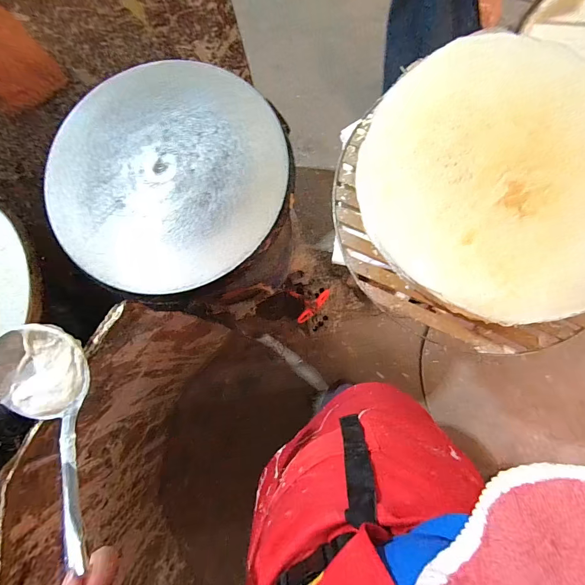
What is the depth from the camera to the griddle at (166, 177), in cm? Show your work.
Opposite edges: (43, 181), (290, 180)
Actual size across the line of sight ~ 38.6 cm
Size in the image = sqrt((290 - 43)**2 + (181 - 180)**2) = 247 px
Focal length ~ 350 px
Depth = focal length * actual size / size in the image = 350 * 38.6 / 247 = 54.7 cm
